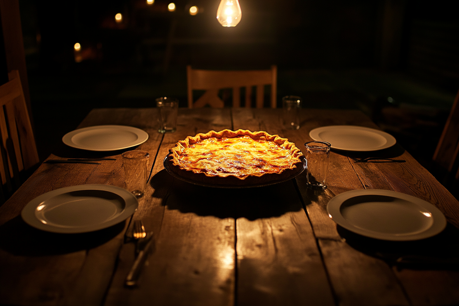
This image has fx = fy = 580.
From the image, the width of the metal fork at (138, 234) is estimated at 0.03 m.
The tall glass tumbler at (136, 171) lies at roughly 1.34 m from the camera.
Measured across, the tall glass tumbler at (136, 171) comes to 0.05 m.
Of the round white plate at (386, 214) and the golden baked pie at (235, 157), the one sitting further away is the golden baked pie.
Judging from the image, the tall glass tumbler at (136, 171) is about 0.11 m long.
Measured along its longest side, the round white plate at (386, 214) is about 0.25 m.
